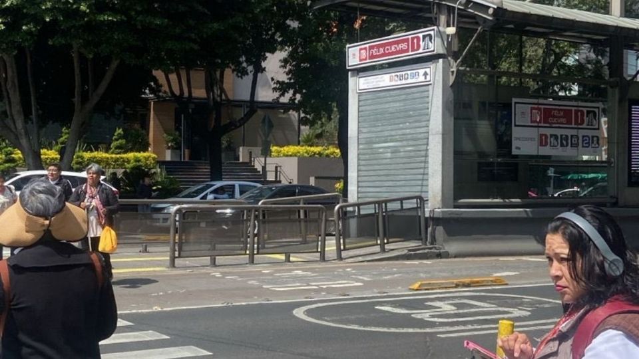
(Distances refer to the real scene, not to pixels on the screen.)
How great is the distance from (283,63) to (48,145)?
15.4 meters

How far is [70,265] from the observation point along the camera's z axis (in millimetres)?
3826

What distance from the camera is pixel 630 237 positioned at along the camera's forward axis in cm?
2105

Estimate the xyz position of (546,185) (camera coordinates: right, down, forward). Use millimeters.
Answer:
(5300, 147, 20703)

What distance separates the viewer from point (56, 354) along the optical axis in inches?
148

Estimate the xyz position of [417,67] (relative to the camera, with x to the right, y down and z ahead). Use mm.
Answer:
(2097, -2396, 18969)

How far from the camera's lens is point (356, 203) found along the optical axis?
1747cm

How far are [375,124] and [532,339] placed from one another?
37.0ft

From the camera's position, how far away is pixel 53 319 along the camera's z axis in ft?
12.3

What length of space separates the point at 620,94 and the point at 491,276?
8179 millimetres

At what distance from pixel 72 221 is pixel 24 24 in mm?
19648

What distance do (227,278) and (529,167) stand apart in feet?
29.2

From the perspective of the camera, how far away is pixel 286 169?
140 feet

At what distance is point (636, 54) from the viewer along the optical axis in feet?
78.4

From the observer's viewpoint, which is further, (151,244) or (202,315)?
(151,244)

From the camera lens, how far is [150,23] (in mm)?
22859

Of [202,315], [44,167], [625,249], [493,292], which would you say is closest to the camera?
[625,249]

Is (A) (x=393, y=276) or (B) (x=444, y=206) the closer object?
(A) (x=393, y=276)

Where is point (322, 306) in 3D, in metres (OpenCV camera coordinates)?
(0.04, 1.67, 11.73)

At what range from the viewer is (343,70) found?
2864cm

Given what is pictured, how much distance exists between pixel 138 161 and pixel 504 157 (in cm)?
2265

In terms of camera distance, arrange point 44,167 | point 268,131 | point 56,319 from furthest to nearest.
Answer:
point 44,167 → point 268,131 → point 56,319

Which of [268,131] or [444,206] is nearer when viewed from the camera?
[444,206]
